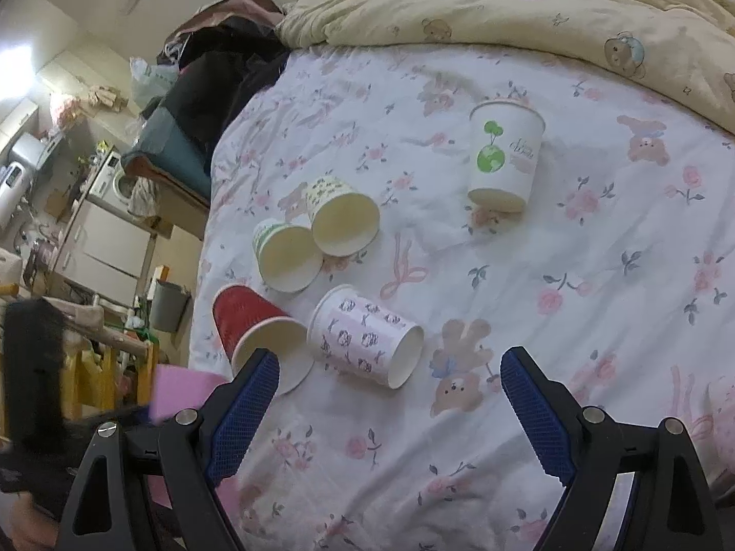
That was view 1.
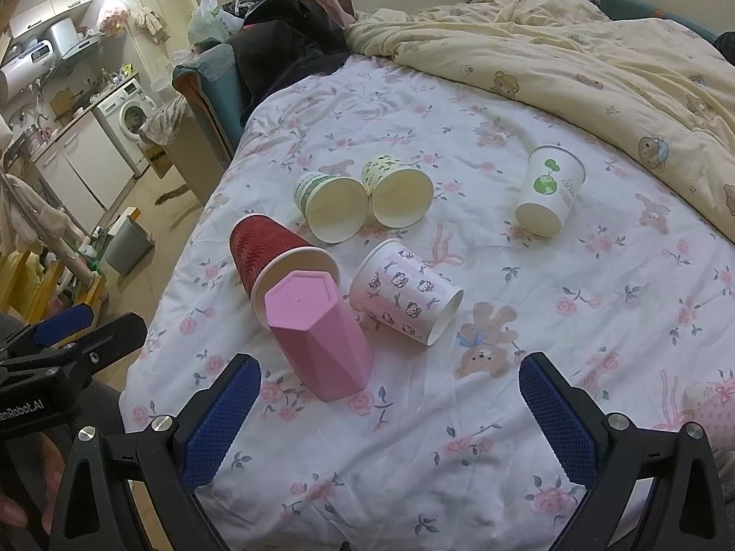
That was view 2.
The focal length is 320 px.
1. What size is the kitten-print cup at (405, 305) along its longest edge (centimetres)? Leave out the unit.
8.8
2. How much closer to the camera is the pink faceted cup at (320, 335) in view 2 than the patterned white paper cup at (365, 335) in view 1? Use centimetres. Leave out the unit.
3.1
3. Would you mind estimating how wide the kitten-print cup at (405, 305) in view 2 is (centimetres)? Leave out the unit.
5.6
